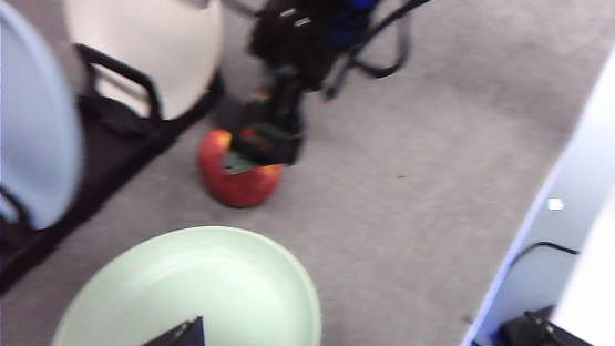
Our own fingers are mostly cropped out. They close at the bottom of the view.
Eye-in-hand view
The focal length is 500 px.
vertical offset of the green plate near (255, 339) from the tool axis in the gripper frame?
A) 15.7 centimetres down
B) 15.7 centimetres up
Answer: A
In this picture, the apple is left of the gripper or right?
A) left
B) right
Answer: A
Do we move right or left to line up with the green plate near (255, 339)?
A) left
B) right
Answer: A
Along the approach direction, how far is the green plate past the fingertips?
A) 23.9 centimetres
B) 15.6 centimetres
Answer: A
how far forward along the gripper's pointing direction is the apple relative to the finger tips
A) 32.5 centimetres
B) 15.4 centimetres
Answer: A
